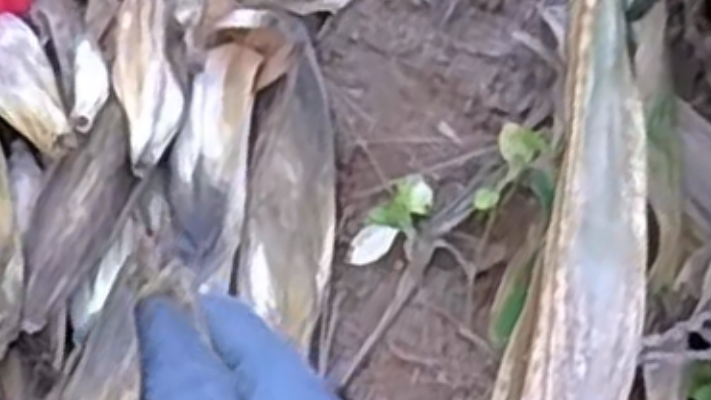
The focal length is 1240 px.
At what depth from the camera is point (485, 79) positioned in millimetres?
956

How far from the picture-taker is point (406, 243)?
34.82 inches

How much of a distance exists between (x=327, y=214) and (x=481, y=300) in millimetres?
124

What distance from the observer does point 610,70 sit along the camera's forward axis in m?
0.74

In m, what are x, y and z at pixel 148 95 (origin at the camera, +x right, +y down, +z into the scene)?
(-0.143, -0.072, 0.846)

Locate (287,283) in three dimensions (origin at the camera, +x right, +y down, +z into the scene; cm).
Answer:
(-4.7, 5.7, 85.4)

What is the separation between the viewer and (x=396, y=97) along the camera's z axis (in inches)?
38.16

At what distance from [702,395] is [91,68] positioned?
45.4 centimetres

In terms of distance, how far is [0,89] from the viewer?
2.801ft

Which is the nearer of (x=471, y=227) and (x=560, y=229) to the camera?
(x=560, y=229)

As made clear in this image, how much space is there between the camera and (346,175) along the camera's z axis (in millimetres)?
922

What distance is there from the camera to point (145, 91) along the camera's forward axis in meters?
0.85

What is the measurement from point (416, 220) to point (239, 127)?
5.54 inches

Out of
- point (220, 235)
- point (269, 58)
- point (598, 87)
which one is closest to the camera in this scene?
point (598, 87)

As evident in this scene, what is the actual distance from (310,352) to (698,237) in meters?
0.27

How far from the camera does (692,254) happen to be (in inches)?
29.37

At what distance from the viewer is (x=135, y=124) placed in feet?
2.73

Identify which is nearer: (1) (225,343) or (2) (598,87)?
(1) (225,343)

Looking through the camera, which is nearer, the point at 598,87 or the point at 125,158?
the point at 598,87

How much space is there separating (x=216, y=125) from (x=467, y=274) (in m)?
0.20

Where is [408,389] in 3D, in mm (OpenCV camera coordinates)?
(34, 125, 836)

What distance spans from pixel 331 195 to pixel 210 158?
100 mm

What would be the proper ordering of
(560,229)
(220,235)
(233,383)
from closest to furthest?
1. (233,383)
2. (560,229)
3. (220,235)
